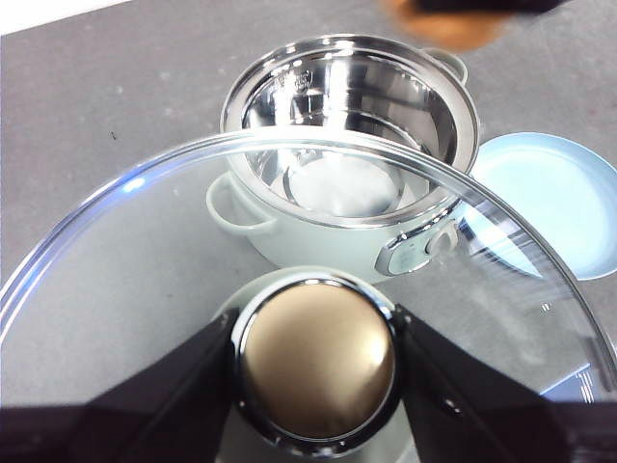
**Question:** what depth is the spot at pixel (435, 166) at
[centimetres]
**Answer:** 17.9 cm

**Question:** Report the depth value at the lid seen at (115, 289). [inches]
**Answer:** 18.5 in

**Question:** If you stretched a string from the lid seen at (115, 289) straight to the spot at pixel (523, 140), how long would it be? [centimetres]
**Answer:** 50.9 cm

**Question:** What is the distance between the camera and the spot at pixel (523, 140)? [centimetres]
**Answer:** 54.7 cm

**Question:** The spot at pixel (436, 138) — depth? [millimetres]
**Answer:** 462 mm

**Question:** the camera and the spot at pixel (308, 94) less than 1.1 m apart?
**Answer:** yes

